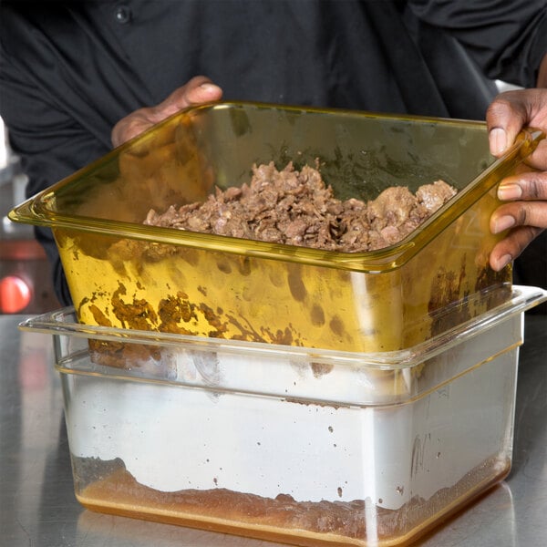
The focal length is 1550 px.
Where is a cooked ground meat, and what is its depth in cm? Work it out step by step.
Location: (305, 211)
Endpoints: (149, 211), (434, 211)
Apparent size = 434 - 149 = 285 px
Physical size: about 24.0 cm
Depth = focal length * physical size / apparent size = 1550 * 24.0 / 285 = 130.5 cm
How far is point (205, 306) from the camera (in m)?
1.184
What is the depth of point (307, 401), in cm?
115.8
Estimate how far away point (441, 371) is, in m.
1.187
